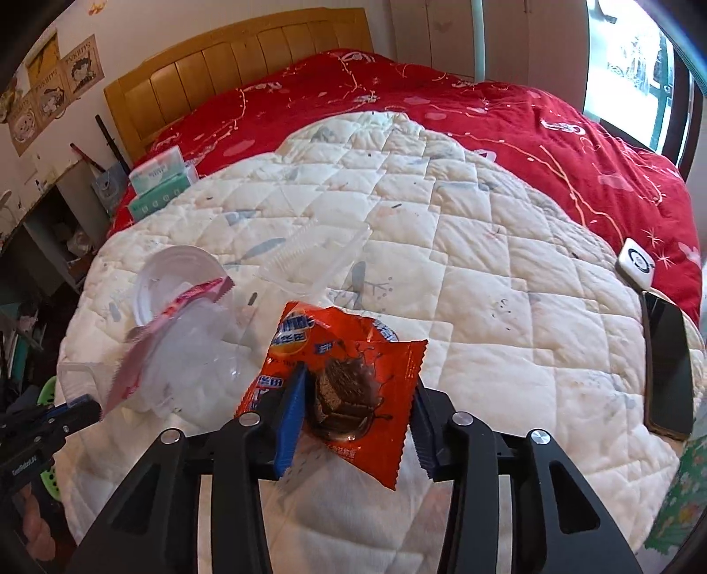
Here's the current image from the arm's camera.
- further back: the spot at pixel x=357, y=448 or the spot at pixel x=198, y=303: spot at pixel x=198, y=303
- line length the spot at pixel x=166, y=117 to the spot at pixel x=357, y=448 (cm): 181
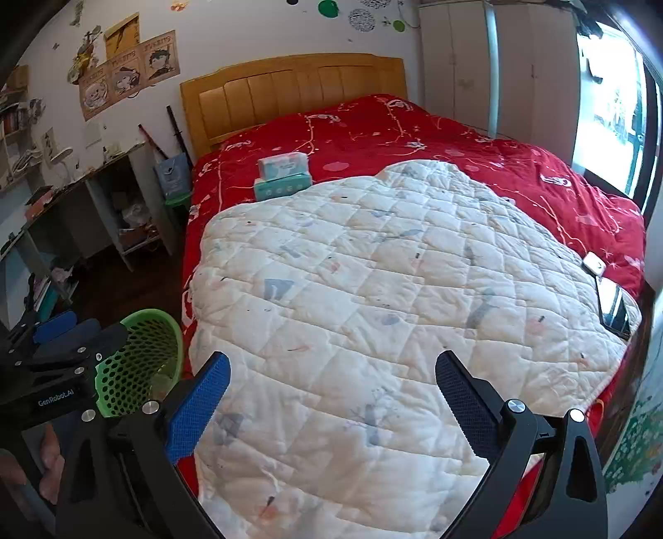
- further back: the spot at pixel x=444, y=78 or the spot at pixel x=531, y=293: spot at pixel x=444, y=78
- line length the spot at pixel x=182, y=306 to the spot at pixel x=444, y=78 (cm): 244
